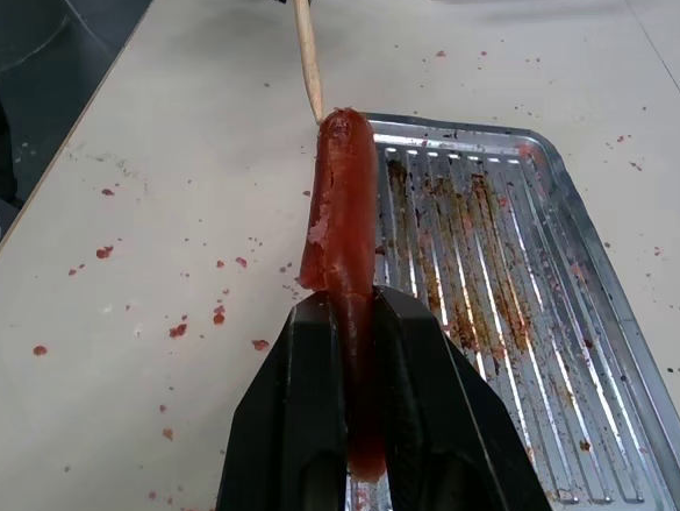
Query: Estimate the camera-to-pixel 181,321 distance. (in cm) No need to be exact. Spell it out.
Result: nineteen centimetres
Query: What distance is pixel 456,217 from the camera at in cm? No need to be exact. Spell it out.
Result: twenty-four centimetres
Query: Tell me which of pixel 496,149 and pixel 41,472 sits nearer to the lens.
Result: pixel 41,472
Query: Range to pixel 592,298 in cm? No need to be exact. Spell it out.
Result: twenty-two centimetres
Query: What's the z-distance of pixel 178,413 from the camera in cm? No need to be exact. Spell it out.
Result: seventeen centimetres
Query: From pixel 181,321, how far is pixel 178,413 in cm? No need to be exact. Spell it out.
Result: four centimetres
